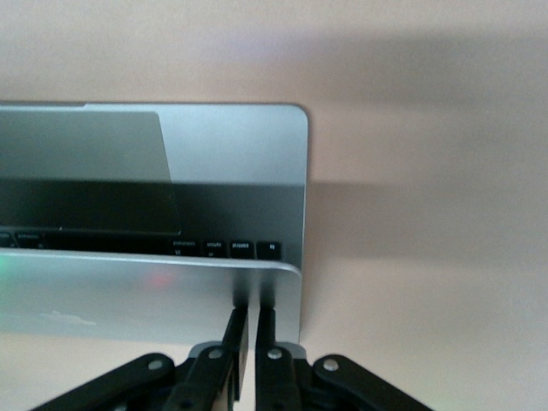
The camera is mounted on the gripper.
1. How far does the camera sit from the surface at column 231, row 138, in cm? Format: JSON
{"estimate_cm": 19}
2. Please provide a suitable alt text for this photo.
A black robotic gripper is positioned at the edge of a partly open silver laptop on a pale surface.
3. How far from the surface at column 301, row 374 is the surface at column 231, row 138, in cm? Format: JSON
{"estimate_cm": 13}
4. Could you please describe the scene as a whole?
A silver laptop with black keys rests on a plain, pale beige surface, extending beyond the left edge of the view. Its lid is only partly open, so just a few keys can be seen. The black fingers of a gripper reach in from the bottom toward the edge of the lid, and soft shadows fall across the surface to the right.
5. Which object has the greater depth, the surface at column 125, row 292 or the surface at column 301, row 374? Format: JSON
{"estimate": "surface at column 125, row 292"}
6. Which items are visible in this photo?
The visible items are a silver laptop with black keys, a black two-fingered gripper and a pale beige surface.
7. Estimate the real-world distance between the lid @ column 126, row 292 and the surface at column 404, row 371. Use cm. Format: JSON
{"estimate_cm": 26}
